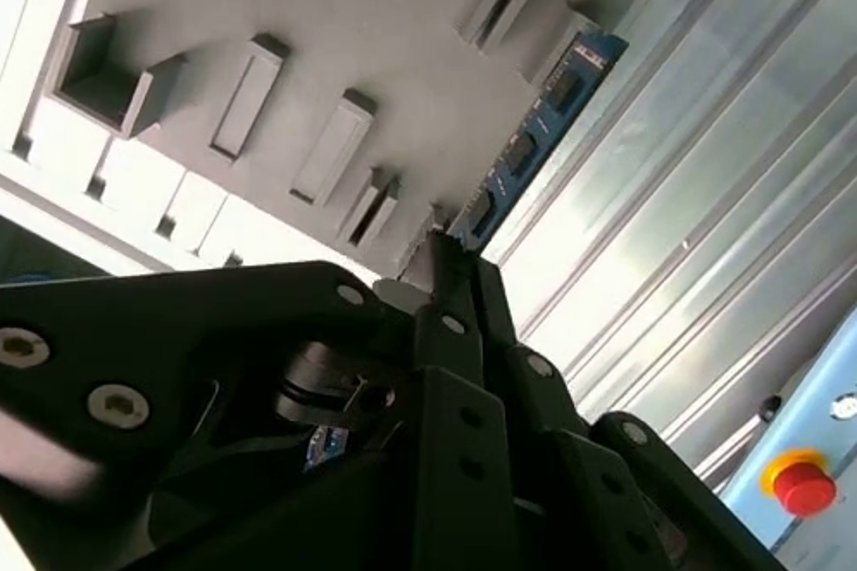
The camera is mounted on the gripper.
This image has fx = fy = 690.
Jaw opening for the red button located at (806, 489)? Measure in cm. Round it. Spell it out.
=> Three centimetres.
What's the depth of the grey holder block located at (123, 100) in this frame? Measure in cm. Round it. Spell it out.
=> Thirty-one centimetres.
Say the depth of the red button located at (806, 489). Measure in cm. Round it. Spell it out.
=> Thirty-six centimetres.
